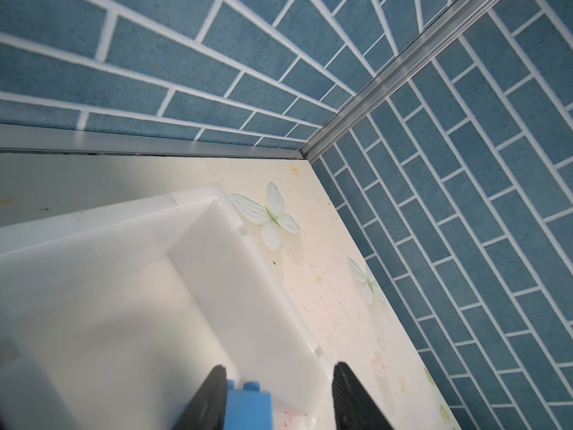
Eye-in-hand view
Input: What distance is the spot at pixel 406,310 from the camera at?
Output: Depth: 519 millimetres.
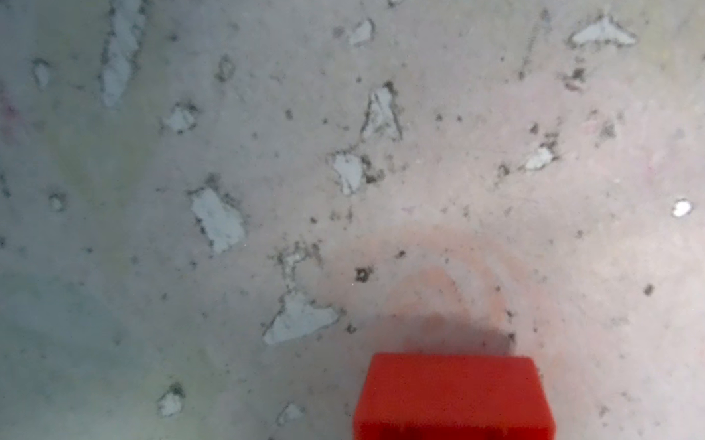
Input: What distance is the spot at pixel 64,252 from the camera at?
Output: Depth: 100 millimetres.
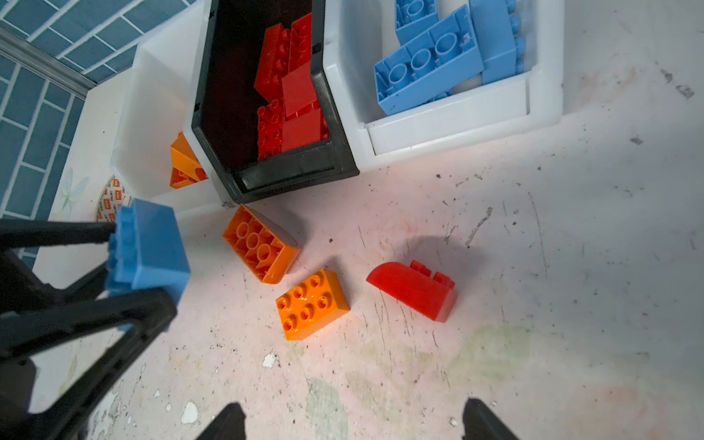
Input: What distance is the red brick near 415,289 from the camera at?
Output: Depth: 172 millimetres.
